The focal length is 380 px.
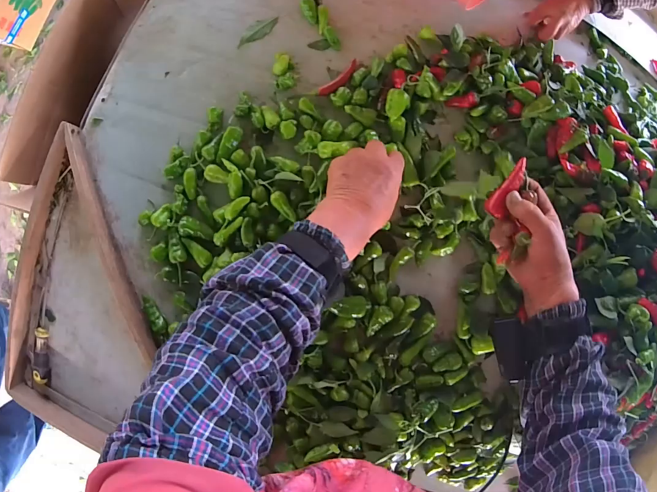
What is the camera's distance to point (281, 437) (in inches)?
18.14

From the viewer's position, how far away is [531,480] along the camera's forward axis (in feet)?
0.891

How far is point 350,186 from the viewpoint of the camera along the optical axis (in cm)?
37.7

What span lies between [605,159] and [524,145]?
0.406 feet

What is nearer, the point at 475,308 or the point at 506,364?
the point at 506,364

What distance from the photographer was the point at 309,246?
1.061ft

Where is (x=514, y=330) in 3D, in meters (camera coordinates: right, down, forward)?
(0.186, 0.087, 0.339)

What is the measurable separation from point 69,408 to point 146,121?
1.487ft

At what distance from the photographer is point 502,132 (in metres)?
0.480

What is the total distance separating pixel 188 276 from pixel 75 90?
64.4 centimetres

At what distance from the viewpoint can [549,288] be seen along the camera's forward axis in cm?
33.3

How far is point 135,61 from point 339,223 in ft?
1.324

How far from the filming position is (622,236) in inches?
14.83

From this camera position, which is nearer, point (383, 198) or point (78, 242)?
point (383, 198)

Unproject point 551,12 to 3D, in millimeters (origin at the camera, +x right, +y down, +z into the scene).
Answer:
(347, -363, 426)

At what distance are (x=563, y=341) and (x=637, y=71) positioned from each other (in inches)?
24.94

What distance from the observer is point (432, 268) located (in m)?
0.484

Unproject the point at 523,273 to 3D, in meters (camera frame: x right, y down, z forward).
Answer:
(0.209, 0.032, 0.366)

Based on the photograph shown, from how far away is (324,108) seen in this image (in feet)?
1.569

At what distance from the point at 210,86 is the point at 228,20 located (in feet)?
0.372
